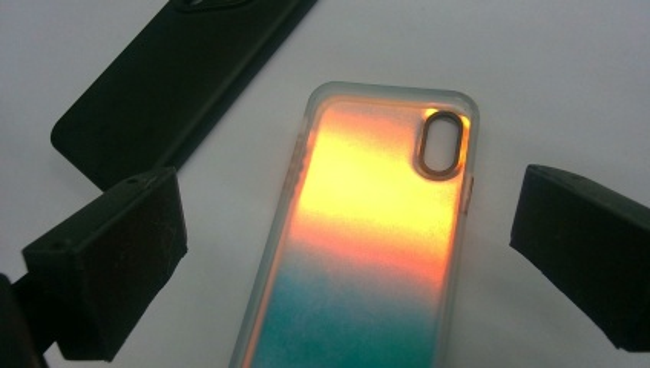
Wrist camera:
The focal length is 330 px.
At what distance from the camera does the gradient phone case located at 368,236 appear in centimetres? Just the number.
13.6
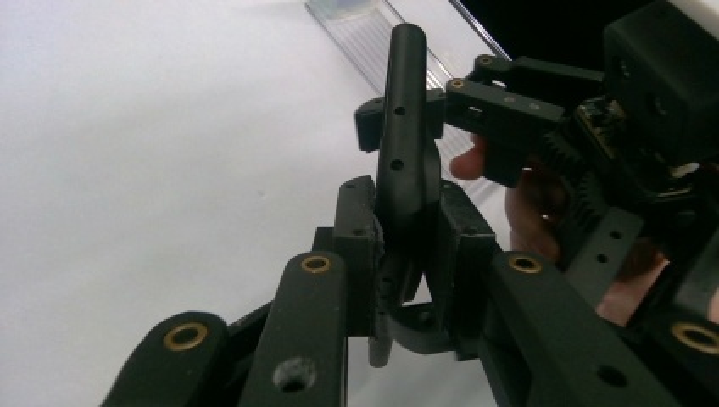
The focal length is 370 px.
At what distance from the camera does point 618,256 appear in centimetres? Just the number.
11.3
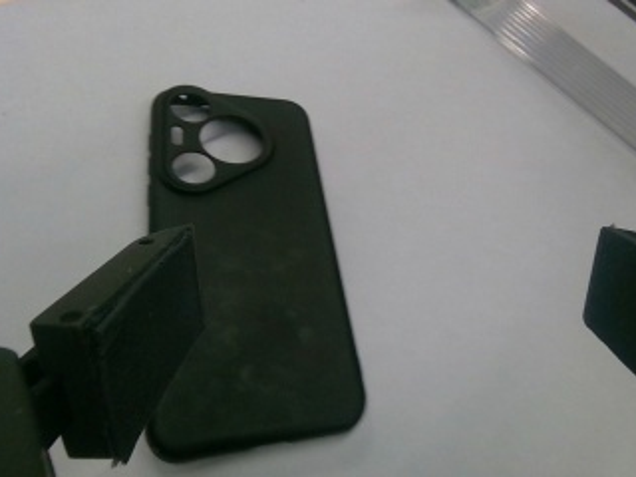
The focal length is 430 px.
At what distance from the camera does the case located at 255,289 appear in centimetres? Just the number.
17.4
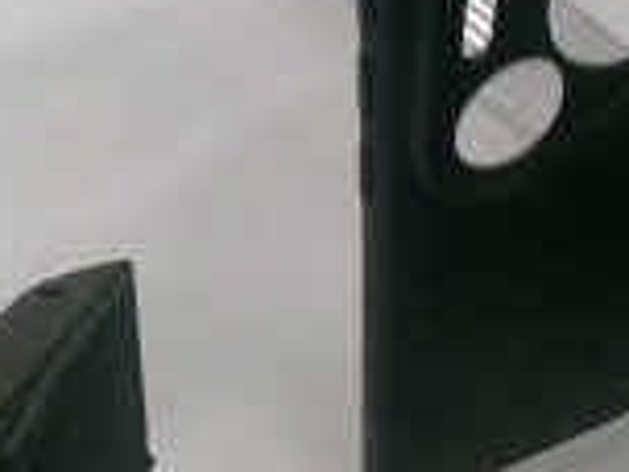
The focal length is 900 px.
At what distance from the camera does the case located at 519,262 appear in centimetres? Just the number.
16.1
